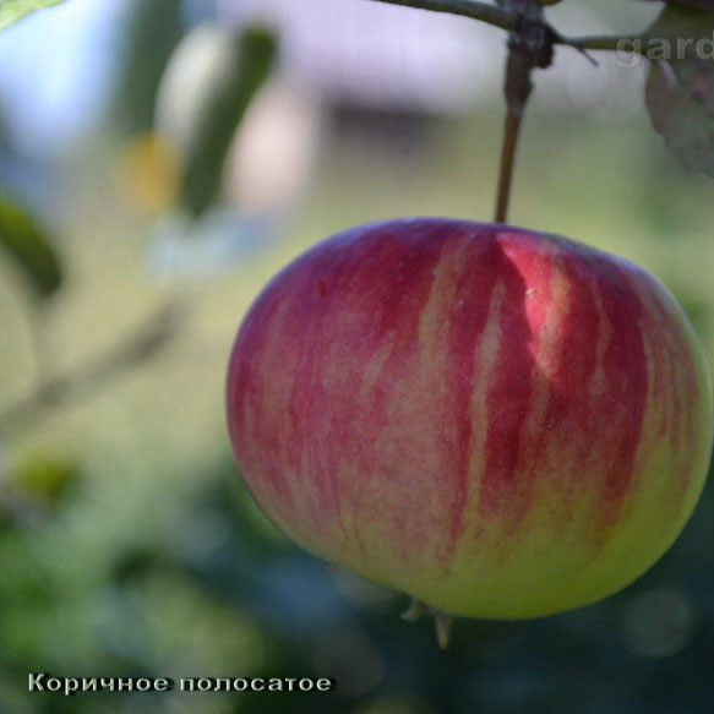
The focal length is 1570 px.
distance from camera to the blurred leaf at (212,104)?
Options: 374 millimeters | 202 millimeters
374 millimeters
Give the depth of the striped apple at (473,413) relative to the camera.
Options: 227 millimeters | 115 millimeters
227 millimeters
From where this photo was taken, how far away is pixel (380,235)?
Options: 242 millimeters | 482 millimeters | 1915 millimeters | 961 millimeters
242 millimeters
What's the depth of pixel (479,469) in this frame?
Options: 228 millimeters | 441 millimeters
228 millimeters
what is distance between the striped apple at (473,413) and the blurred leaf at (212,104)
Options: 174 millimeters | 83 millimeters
174 millimeters
